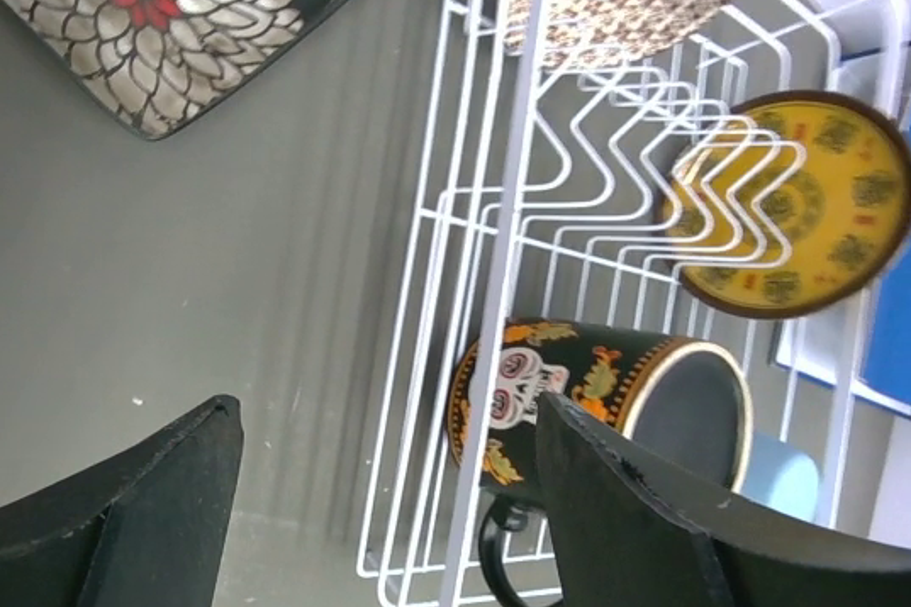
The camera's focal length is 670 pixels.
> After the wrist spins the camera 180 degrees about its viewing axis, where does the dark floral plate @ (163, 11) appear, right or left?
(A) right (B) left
A
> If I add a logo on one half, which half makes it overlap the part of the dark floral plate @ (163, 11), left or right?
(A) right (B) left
B
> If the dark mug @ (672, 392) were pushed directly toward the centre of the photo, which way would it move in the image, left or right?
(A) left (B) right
A
